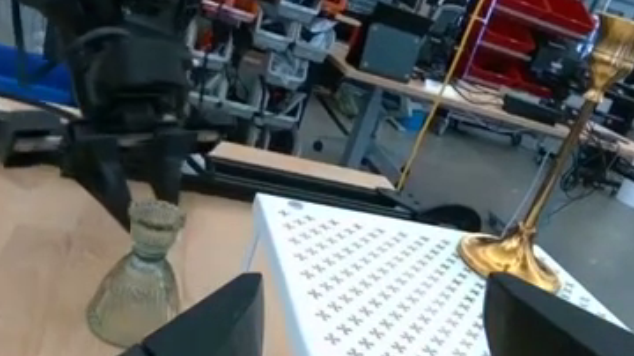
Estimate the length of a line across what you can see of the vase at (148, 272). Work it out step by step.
Actual span: about 11.0 cm
Endpoints: (118, 345), (177, 204)
Apparent span = sqrt((177 - 118)^2 + (345 - 204)^2) = 153 px
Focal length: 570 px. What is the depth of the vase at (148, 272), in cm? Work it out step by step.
Distance = focal length * actual span / apparent span = 570 * 11.0 / 153 = 41.0 cm
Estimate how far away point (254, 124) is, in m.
2.33
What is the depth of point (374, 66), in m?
2.27
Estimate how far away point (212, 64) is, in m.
2.24
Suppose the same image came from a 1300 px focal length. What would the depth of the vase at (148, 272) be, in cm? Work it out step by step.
Distance = focal length * actual span / apparent span = 1300 * 11.0 / 153 = 93.5 cm
